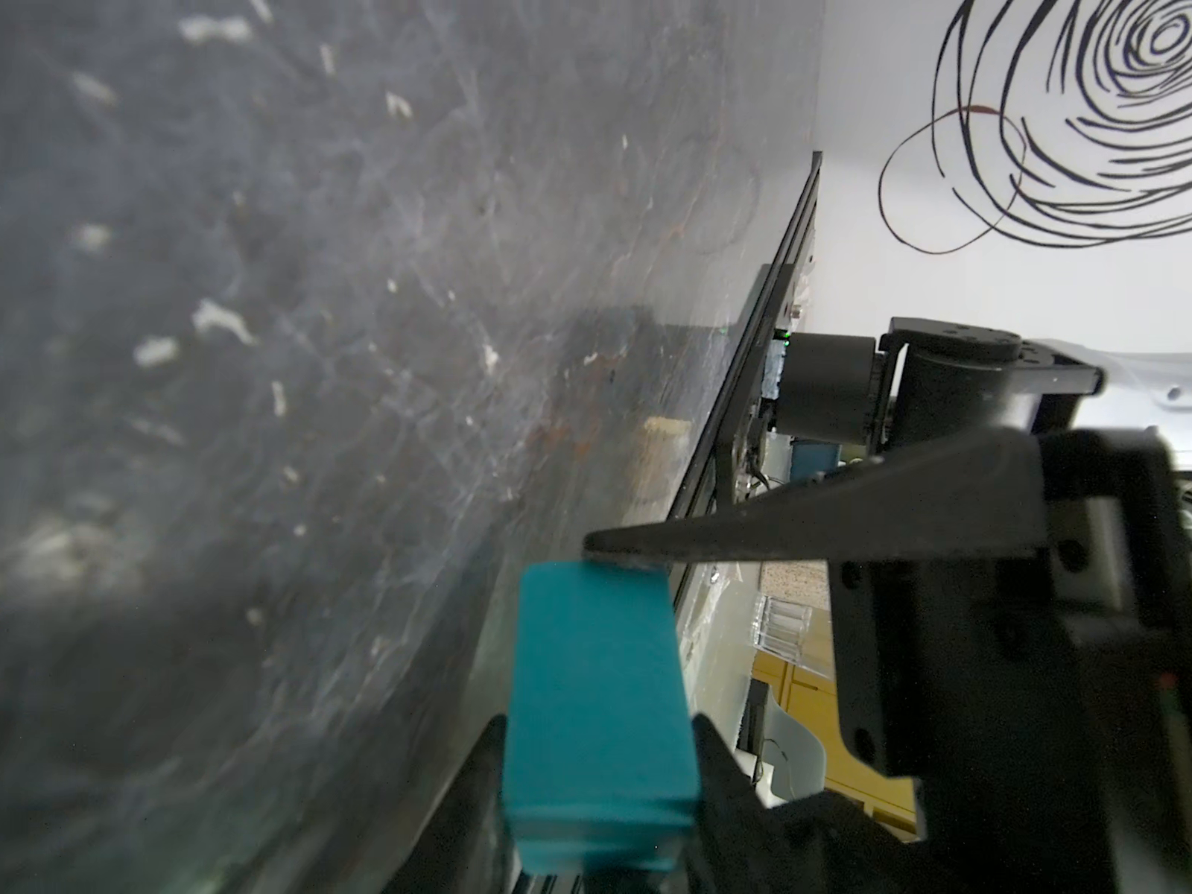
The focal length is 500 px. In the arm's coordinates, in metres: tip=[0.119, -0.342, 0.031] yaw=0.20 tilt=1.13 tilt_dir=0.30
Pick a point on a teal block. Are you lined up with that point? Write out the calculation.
Teal block: at (599, 696)
Spot straight below the gripper: (494, 691)
Error right in the image ≈ -0.006 m, ignoring height (the point only appears right of the landing spot because of the viewpoint)
Error up in the image ≈ 0.016 m
Image right, in the arm's axes = (cos(yaw), sin(yaw)) = (cos(0.20), sin(0.20)) = (0.980, 0.199)
Image up, in the arm's axes = (-sin(yaw), cos(yaw)) = (-0.199, 0.980)
Move = error right × image right + error up × image up = -0.006 × (0.980, 0.199) + 0.016 × (-0.199, 0.980) = (-0.009, 0.014) m
New position = tip + move = (0.119, -0.342) + (-0.009, 0.014) = (0.110, -0.328) m
Length of the move = √((-0.009)² + 0.014²) = 0.017 m
Lined up (within 0.02 m)? 0.017 < 0.02, so yes
